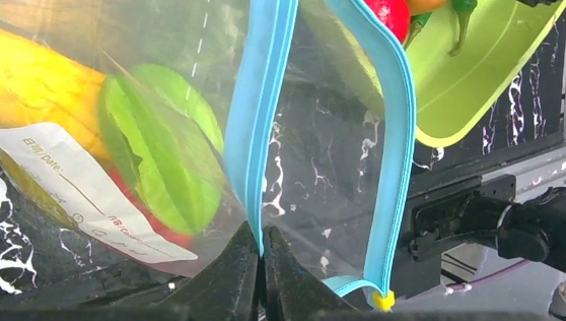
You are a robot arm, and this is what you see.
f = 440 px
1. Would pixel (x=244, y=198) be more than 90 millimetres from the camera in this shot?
yes
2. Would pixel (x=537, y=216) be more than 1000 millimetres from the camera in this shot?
no
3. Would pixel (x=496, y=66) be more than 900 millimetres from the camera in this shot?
no
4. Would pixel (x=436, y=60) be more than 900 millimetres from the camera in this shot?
no
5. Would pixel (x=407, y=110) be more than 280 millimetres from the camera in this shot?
no
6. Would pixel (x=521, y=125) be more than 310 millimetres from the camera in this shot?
yes
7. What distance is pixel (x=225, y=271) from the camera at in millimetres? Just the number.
96
